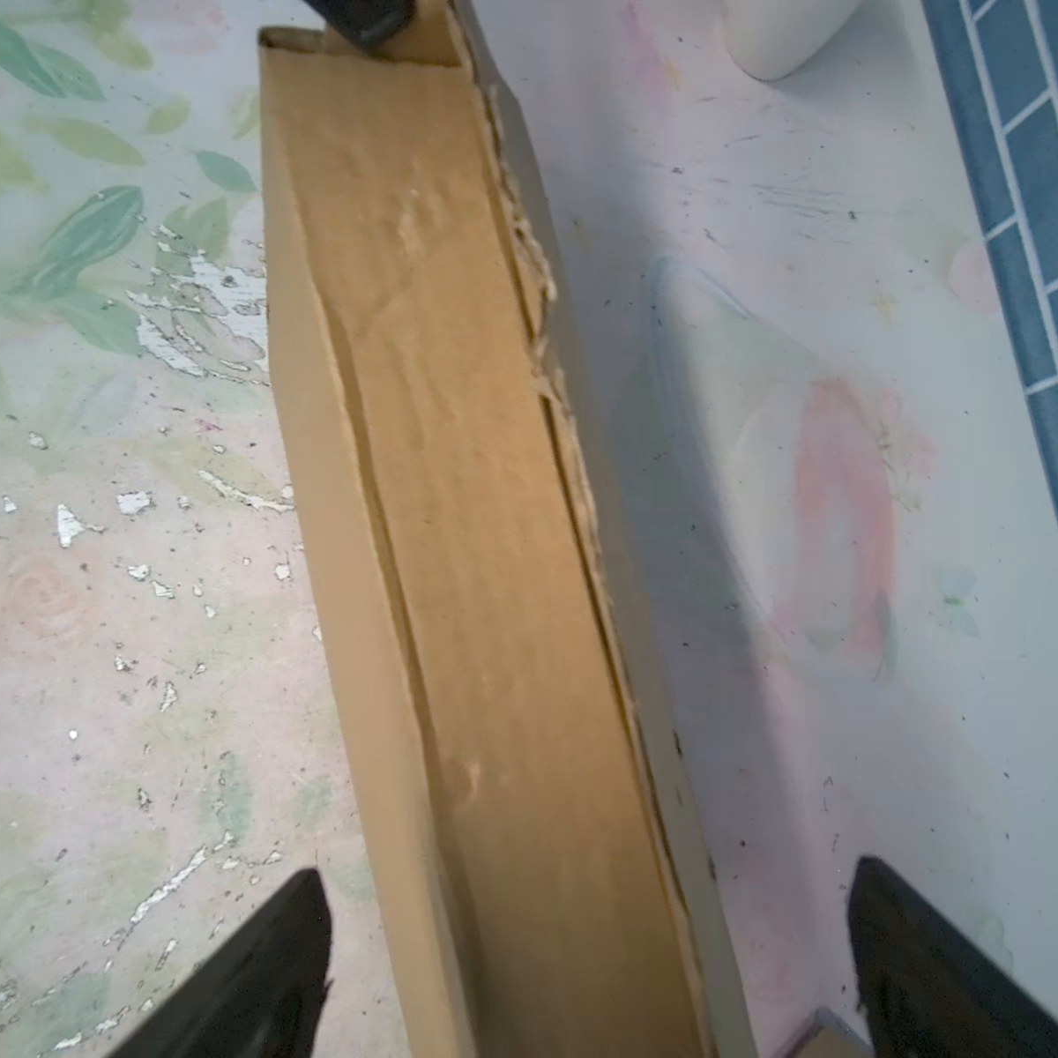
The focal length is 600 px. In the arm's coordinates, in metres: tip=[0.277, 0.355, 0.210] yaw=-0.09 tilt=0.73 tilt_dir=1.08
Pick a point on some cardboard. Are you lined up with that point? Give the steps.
Cardboard: at (556, 931)
Spot straight below the gripper: (533, 854)
Gap right in the picture ≈ 0.005 m
Gap up in the picture ≈ -0.014 m
Picture right, in the arm's axes = (cos(yaw), sin(yaw)) = (cos(-0.09), sin(-0.09)) = (0.996, -0.090)
Picture up, in the arm's axes = (-sin(yaw), cos(yaw)) = (0.090, 0.996)
Move = gap right * picture right + gap up * picture up = 0.005 * (0.996, -0.090) + (-0.014) * (0.090, 0.996) = (0.004, -0.014) m
Goal = tip + move = (0.277, 0.355) + (0.004, -0.014) = (0.281, 0.341) m
Length of the move = sqrt(0.004^2 + (-0.014)^2) = 0.015 m
Lined up (within 0.02 m)? 0.015 < 0.02, so yes
